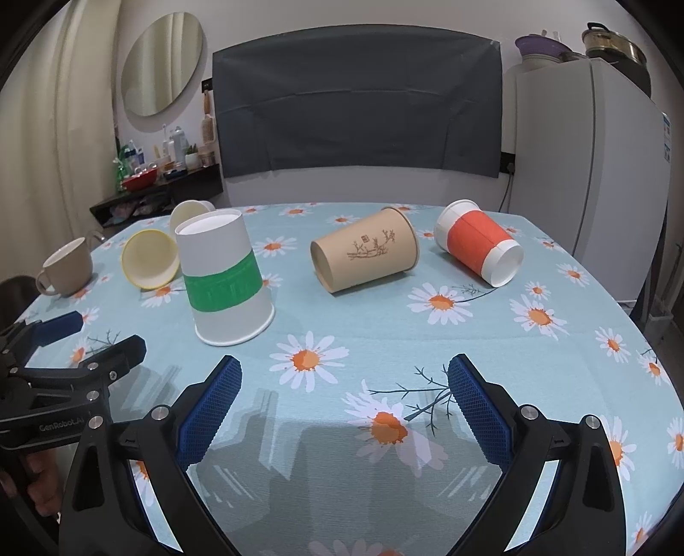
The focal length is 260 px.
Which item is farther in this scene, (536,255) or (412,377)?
(536,255)

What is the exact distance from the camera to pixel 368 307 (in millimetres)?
229

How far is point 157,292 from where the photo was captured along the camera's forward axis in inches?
10.18

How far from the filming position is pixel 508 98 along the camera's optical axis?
674 mm

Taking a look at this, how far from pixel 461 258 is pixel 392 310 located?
4.34 inches

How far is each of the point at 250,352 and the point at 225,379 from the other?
0.313 ft

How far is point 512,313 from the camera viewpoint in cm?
21.0

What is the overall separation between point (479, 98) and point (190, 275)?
1.08m

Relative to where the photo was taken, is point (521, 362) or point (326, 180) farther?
point (326, 180)

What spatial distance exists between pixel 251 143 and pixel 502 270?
3.394ft

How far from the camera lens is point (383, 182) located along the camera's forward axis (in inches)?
37.37

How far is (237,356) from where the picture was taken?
18.2 centimetres

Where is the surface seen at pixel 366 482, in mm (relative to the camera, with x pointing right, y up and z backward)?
(13, -101, -106)

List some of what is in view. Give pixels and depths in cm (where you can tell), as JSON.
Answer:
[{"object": "red-banded cup", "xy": [479, 248], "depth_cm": 23.7}, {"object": "yellow-rimmed cup", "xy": [150, 259], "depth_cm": 26.3}, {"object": "brown printed cup", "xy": [366, 255], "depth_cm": 22.4}, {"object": "fridge", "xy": [599, 171]}, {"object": "beige mug", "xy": [66, 267]}]

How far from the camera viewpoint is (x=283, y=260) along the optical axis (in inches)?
12.11

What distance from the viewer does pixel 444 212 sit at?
0.27 m

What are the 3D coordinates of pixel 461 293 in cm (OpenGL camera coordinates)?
(11.8, -0.9, -24.1)
